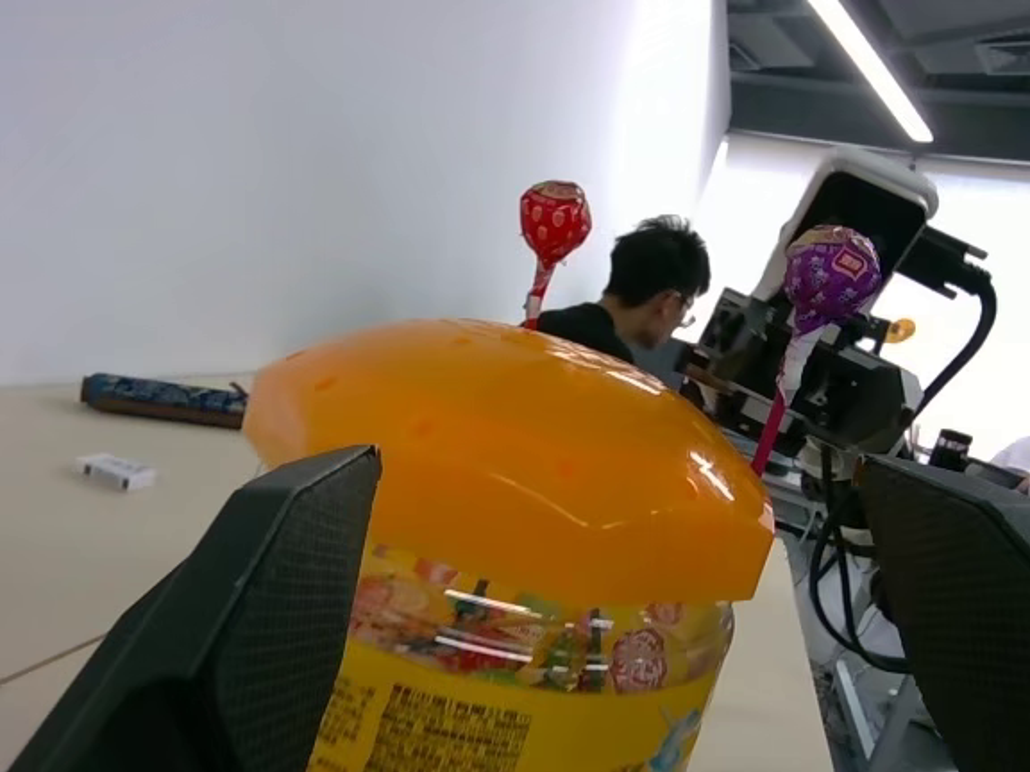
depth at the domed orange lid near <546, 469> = 14.1 centimetres.
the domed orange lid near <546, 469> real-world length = 13.2 centimetres.
